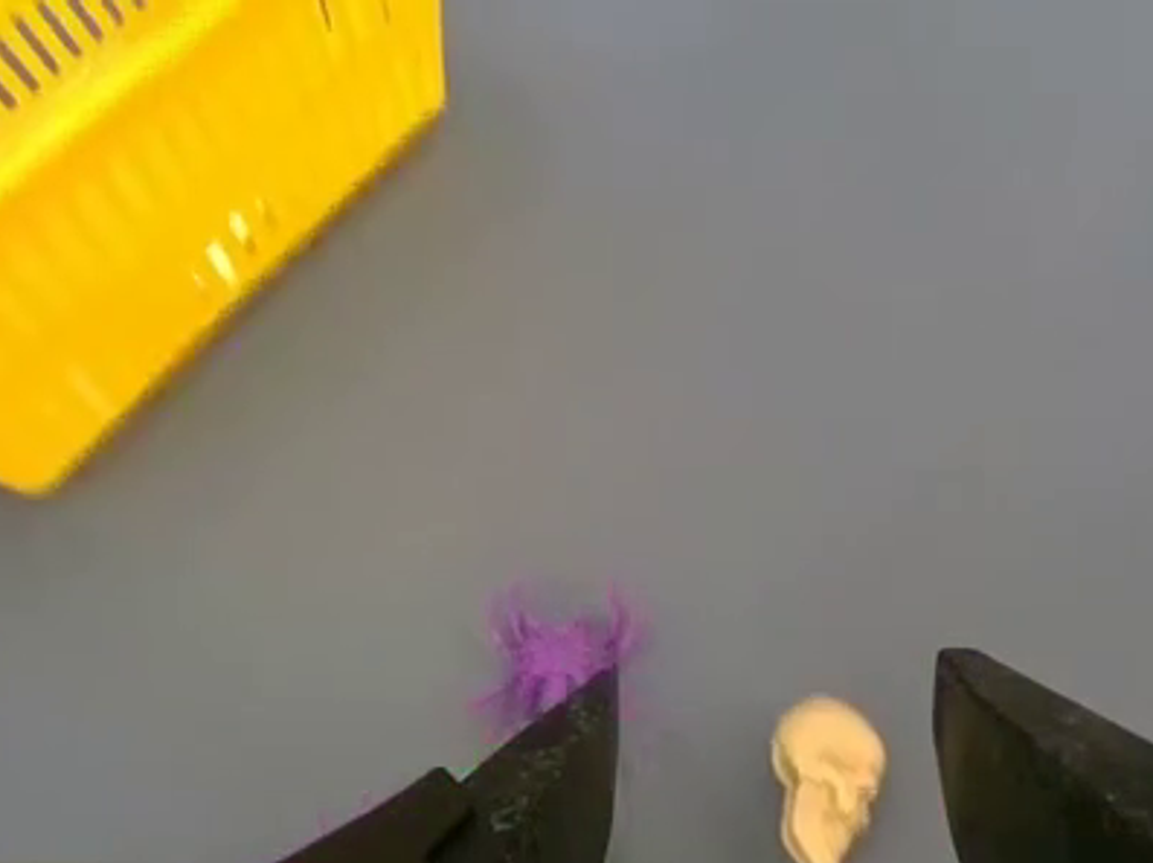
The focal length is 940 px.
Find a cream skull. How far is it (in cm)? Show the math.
Location: (823, 751)
Edges: (794, 858), (845, 704)
Size in the image = sqrt((845 - 794)^2 + (858 - 704)^2) = 162 px
Real size ≈ 2.3 cm
Depth = focal length * real size / size in the image = 940 * 2.3 / 162 = 13.3 cm
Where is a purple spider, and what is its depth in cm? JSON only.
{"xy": [559, 652], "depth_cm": 15.2}
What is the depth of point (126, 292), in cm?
16.6
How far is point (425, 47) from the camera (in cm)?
19.8
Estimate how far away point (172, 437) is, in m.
0.183
